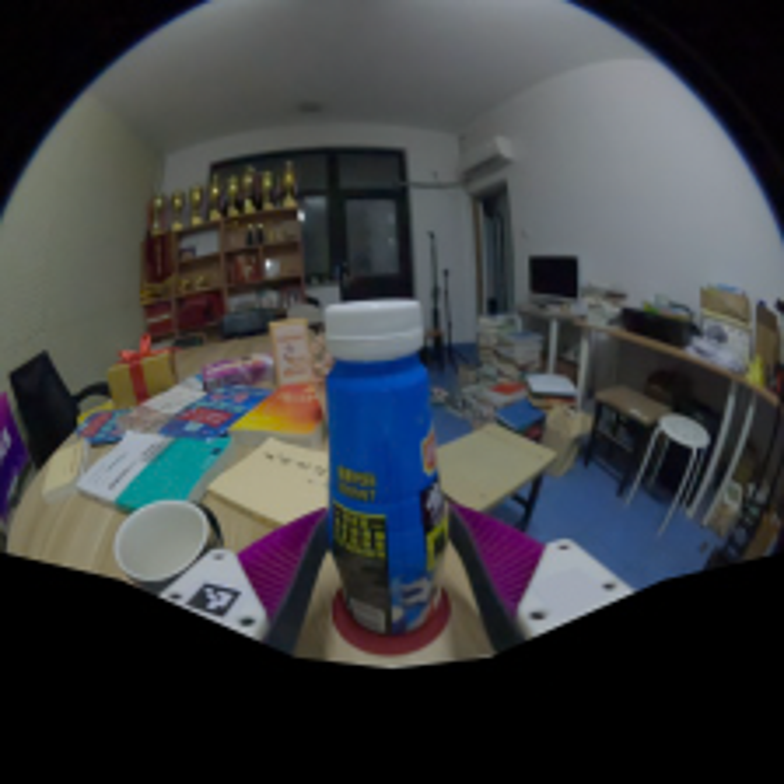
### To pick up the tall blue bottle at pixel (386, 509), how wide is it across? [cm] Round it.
Roughly 4 centimetres.

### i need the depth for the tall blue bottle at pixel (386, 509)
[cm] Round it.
Roughly 11 centimetres.

